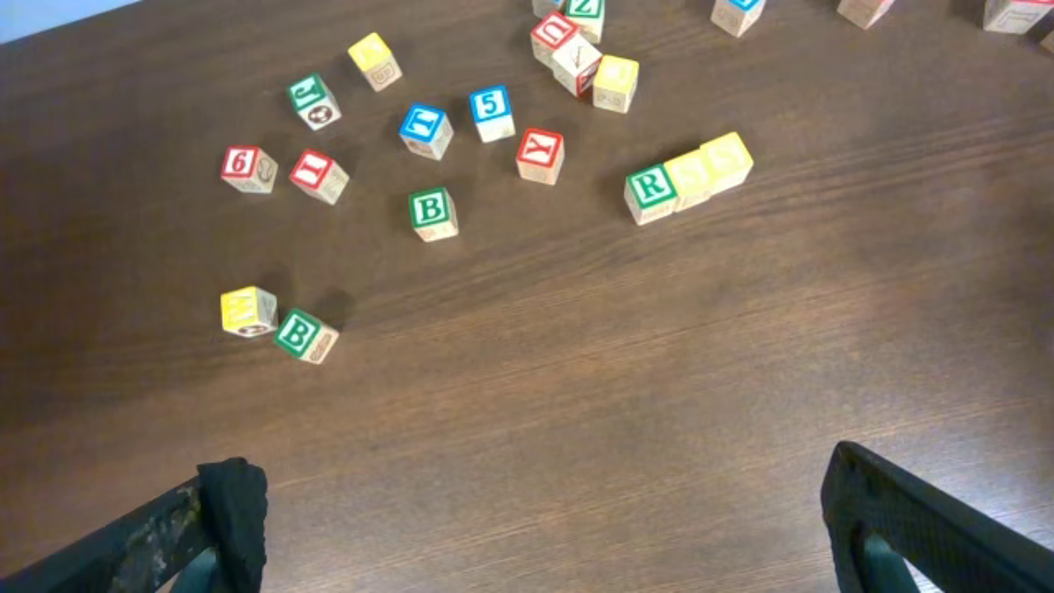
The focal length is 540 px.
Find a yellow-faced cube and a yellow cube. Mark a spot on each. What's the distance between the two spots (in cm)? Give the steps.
Yellow-faced cube: at (251, 303), depth ≈ 41.6 cm
Yellow cube: at (730, 163), depth ≈ 39.7 cm
Offset in the image plane ≈ 38.1 cm
Depth offset = 41.6 − 39.7 = 1.9 cm
Distance = √(offset in the image plane² + depth offset²) = √(38.1² + 1.9²) = 38.1 cm
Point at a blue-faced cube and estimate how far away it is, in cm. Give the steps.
Position in the image: (491, 106)
Opposite edges: (486, 90), (499, 139)
Apparent size = √((499 − 486)² + (139 − 90)²) = 51 px
Real size ≈ 4.0 cm
Distance = focal length × real size / apparent size = 540 × 4.0 / 51 = 42.4 cm
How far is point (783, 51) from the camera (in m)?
0.449
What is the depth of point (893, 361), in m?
0.375
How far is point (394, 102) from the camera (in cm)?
48.6
